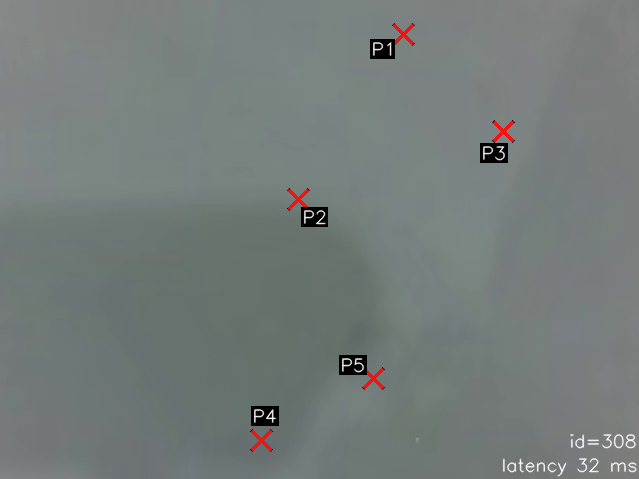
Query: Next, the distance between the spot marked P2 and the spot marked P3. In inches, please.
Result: 2 inches.
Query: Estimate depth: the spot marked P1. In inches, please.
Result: 10 inches.
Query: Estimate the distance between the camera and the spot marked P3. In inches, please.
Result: 10 inches.
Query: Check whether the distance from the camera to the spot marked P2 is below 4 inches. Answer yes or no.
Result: No.
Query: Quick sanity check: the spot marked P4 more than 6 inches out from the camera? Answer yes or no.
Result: Yes.
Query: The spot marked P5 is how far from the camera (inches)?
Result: 9 inches.
